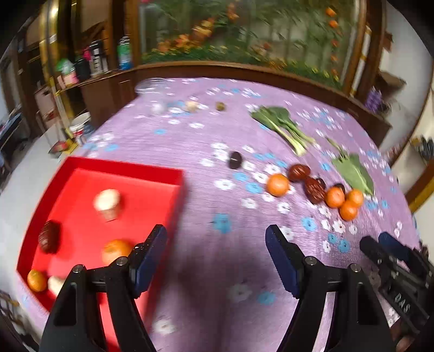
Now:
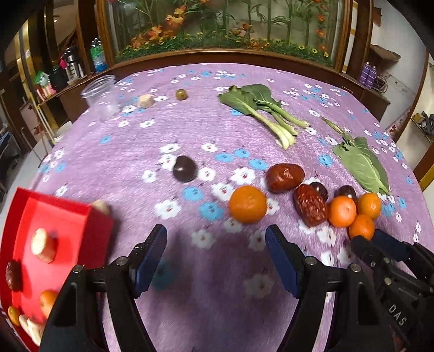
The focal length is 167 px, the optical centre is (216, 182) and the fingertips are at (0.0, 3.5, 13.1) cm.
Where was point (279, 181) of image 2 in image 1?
[296, 173]
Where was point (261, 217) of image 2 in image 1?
[284, 194]
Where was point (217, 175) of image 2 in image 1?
[255, 167]
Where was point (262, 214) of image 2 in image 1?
[287, 190]
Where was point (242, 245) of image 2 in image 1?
[274, 209]
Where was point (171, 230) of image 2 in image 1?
[229, 196]
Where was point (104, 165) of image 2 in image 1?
[165, 150]
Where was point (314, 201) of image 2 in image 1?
[317, 187]
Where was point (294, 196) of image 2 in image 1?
[304, 184]
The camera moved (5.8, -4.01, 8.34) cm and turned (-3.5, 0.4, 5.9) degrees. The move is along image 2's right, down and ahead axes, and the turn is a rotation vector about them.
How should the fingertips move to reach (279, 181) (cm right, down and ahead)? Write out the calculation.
In image 1: (296, 173)
Lens distortion: too large to triangulate
Estimated depth ≈ 15.1 cm
Right of the camera ≈ 6.0 cm
Down from the camera ≈ -0.1 cm
Offset = (right, down, depth) - fingertips = (6.0, -0.1, 15.1) - (0.0, 3.5, 13.1) = (6.0, -3.6, 2.0) cm
Between the fingers? no
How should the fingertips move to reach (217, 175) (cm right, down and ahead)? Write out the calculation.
In image 1: (255, 167)
Lens distortion: small
Without the rotation = (255, 167) rotated by (3.5, -0.4, -5.9) degrees = (252, 153)
Disparity in x = 252 - 217 = 35 px
Pixels from centre = 252 - 216 = 36 px
Depth = (focal length × move right - pixels from centre × move ahead) / disparity = (167 × 5.8 - 36 × 8.34) / 35 = (968.6 - 300.24) / 35 = 668.36 / 35 = 19.1 cm
Right of the camera = (x - centre x) × depth / focal length = (217 - 216) × 19.1 / 167 = 0.1 cm
Down from the camera = (y - centre y) × depth / focal length = (175 - 182) × 19.1 / 167 = -0.8 cm
Offset = (right, down, depth) - fingertips = (0.1, -0.8, 19.1) - (0.0, 3.5, 13.1) = (0.1, -4.3, 6.0) cm
Between the fingers? no
